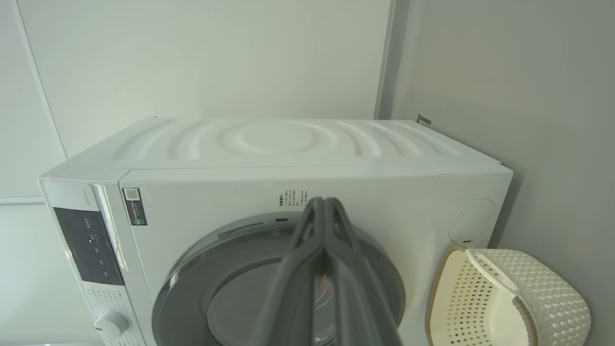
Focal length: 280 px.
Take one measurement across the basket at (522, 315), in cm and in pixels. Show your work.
True size ≈ 26.7 cm
Opposite edges: (426, 315), (590, 315)
Size in pixels = 590 − 426 = 164 px
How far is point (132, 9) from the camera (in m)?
0.737
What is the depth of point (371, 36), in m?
0.870
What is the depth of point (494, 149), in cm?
57.7
